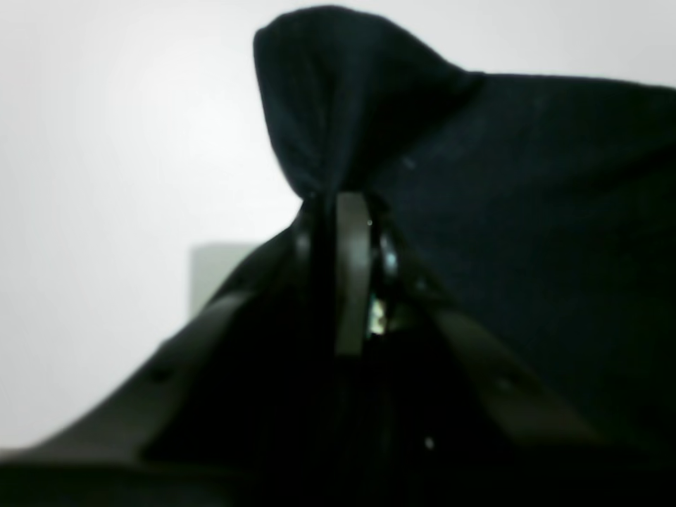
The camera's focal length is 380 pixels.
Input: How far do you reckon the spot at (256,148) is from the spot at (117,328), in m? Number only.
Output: 0.073
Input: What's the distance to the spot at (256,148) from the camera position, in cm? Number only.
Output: 12.9
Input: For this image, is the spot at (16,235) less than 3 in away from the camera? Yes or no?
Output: No
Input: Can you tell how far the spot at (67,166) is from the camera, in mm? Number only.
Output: 124
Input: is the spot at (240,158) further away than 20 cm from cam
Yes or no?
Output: No
